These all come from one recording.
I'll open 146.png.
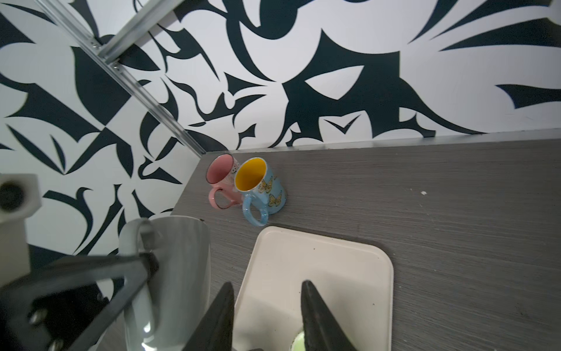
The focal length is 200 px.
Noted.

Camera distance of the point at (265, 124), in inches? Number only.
23.1
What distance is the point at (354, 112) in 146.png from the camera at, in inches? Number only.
17.6
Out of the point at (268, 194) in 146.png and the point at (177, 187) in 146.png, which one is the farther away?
point at (177, 187) in 146.png
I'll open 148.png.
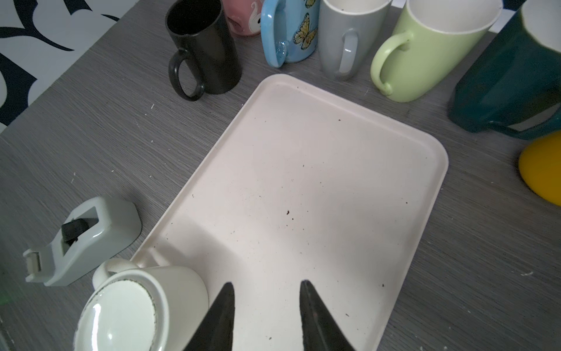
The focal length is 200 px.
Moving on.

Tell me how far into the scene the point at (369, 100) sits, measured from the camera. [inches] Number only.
11.4
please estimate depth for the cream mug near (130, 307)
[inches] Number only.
6.2
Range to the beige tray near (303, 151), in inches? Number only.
10.7
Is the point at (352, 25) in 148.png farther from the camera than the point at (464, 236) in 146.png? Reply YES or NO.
NO.
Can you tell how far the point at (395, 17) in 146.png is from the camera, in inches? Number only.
11.8
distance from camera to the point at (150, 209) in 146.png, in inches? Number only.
27.7
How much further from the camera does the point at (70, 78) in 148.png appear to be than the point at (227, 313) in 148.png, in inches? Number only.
12.2
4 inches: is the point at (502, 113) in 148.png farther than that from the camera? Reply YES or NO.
YES.
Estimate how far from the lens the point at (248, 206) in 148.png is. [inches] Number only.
10.1
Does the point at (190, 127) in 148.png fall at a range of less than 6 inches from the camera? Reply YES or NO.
NO.
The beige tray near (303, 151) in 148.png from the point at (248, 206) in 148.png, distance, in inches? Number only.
4.0
